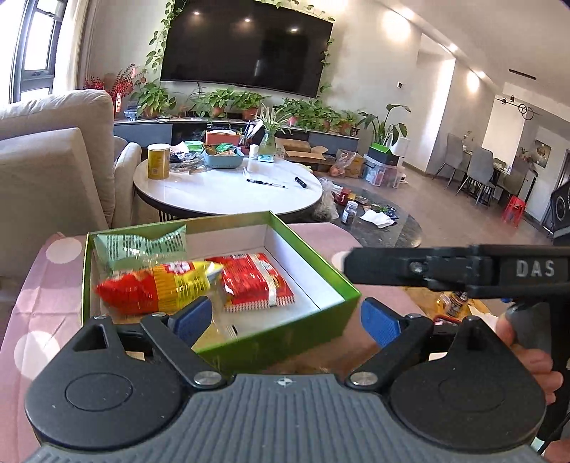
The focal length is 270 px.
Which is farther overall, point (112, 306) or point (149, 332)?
point (112, 306)

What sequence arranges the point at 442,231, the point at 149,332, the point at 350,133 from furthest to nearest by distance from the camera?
the point at 350,133
the point at 442,231
the point at 149,332

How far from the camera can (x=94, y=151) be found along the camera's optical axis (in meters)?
0.449

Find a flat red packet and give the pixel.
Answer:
(255,281)

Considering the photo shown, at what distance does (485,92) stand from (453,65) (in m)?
1.315

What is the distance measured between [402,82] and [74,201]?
379.2 cm

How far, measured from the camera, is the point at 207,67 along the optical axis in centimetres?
200.1

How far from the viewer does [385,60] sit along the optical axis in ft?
8.611

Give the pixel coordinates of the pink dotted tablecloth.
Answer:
(46, 281)

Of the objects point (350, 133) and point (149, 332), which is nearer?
point (149, 332)

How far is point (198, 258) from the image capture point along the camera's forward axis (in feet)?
1.257

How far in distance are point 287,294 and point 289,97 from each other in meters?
2.636

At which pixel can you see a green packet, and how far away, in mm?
[139, 246], 288 mm

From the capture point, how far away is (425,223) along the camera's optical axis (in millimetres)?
2308

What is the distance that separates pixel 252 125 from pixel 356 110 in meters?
2.110

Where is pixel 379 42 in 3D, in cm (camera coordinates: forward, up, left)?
(244.3, 238.2, -114.2)

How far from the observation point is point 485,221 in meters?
2.940

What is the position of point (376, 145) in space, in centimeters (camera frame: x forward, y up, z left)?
(275.4, 105.6, -103.1)

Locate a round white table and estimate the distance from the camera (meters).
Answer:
[228, 189], 0.882 meters

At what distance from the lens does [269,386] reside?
0.057m

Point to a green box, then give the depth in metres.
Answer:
(321, 322), 0.262 metres

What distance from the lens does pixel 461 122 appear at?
12.016ft

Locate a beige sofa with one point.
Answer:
(53, 160)
